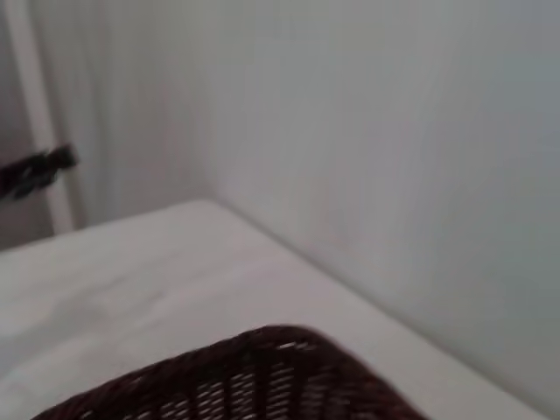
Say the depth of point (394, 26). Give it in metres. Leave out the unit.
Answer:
0.462
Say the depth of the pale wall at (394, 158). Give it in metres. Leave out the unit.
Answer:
0.504
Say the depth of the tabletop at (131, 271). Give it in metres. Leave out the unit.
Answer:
0.613
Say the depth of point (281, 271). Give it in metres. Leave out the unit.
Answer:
0.613
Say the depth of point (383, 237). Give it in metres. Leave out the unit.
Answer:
0.546
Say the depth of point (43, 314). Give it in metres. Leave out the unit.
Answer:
0.538
